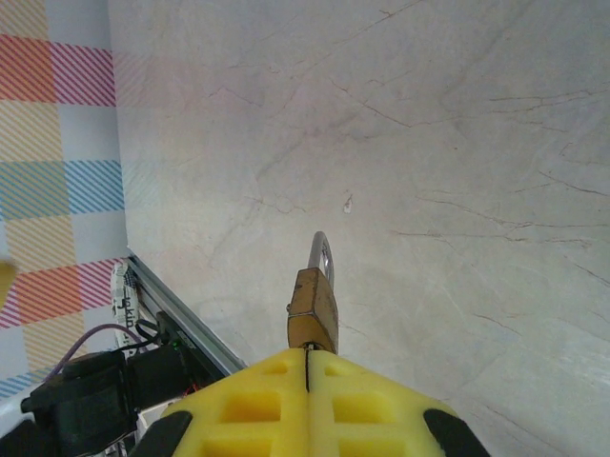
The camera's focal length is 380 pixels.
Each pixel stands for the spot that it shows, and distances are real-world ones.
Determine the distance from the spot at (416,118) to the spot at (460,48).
Looks like 3.2cm.

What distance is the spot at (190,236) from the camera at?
Maybe 39.8cm.

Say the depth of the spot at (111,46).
The depth is 55.0cm.

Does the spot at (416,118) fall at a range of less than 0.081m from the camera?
Nope

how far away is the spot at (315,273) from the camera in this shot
I'd estimate 12.0cm.

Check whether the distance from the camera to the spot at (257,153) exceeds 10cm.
Yep

